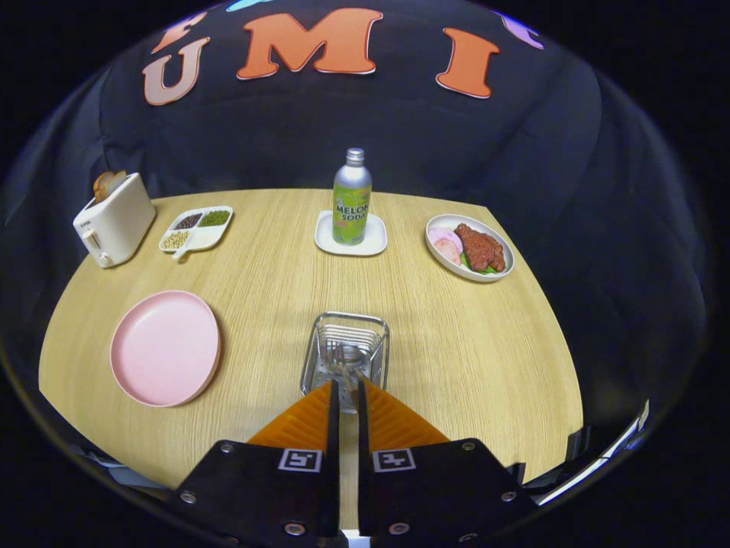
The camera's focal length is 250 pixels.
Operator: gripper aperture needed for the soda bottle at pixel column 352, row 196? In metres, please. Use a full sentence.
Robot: The estimated width of the soda bottle at pixel column 352, row 196 is 0.056m.
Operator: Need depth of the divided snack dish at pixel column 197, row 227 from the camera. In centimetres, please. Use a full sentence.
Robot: The estimated depth of the divided snack dish at pixel column 197, row 227 from the camera is 45.5cm.
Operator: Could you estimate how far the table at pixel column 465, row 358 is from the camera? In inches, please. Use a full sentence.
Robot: The table at pixel column 465, row 358 appears at a camera distance of 12.1in.
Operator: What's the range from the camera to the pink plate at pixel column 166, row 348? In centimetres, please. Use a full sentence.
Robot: The depth of the pink plate at pixel column 166, row 348 is 27.7cm.
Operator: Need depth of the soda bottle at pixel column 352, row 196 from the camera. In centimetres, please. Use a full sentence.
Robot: From the viewpoint of this photo, the soda bottle at pixel column 352, row 196 is 35.5cm away.
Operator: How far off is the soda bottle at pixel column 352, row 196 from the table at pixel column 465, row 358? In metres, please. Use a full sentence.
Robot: A straight line from the table at pixel column 465, row 358 to the soda bottle at pixel column 352, row 196 would be 0.315m long.
